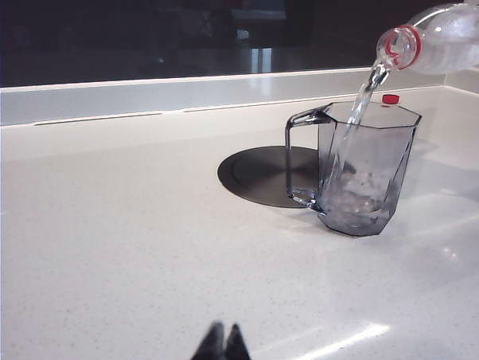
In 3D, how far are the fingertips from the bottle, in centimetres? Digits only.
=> 29.6
